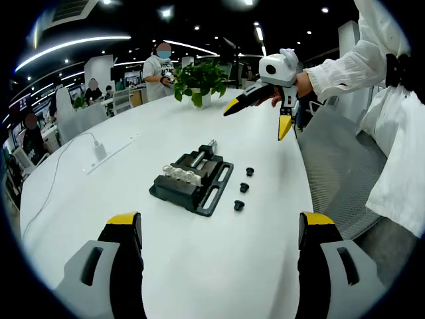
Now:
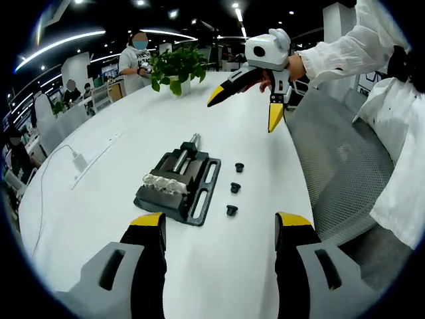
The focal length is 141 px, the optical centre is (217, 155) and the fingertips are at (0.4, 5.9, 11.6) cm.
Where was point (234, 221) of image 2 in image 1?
[240, 215]
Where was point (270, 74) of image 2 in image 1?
[280, 90]
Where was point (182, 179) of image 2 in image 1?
[198, 172]
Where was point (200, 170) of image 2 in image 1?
[215, 169]
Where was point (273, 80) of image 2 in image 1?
[283, 95]
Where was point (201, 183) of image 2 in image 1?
[214, 181]
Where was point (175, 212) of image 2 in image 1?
[187, 200]
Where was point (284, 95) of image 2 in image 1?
[292, 108]
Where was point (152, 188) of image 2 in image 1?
[169, 178]
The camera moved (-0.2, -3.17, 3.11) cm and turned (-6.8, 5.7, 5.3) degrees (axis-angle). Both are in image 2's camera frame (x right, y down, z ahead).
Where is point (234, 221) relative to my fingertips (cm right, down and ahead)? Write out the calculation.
Match in image 1: (240, 215)
Lens distortion: small
With the camera's turn undone = (240, 215) rotated by (6.8, -5.7, -5.3) degrees = (230, 194)
Shift in y = 194 - 221 = -27 px
Pixels from centre = 194 - 155 = 39 px
Depth = (focal length * move down - pixels from centre * move ahead) / shift = (141 * (-3.17) - 39 * 3.11) / (-27) = (-446.97 - 121.29) / (-27) = -568.26 / (-27) = 21.0 cm
Right of the camera ≈ 2.7 cm
Down from the camera ≈ 10.7 cm
Offset = (right, down, depth) - fingertips = (2.7, 10.7, 21.0) - (0.4, 5.9, 11.6) = (2.3, 4.8, 9.4) cm
Would the fingertips close on that exact spot? no
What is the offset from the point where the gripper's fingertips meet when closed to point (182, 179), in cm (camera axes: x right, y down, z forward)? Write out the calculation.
Match in image 1: (198, 172)
Lens distortion: small
With the camera's turn undone = (198, 172) rotated by (6.8, -5.7, -5.3) degrees = (185, 158)
Shift in y = 158 - 179 = -21 px
Pixels from centre = 158 - 155 = 3 px
Depth = (focal length * move down - pixels from centre * move ahead) / shift = (141 * (-3.17) - 3 * 3.11) / (-21) = (-446.97 - 9.33) / (-21) = -456.3 / (-21) = 21.7 cm
Right of the camera ≈ -5.6 cm
Down from the camera ≈ 3.7 cm
Offset = (right, down, depth) - fingertips = (-5.6, 3.7, 21.7) - (0.4, 5.9, 11.6) = (-6.0, -2.2, 10.1) cm
Would the fingertips close on that exact spot? no
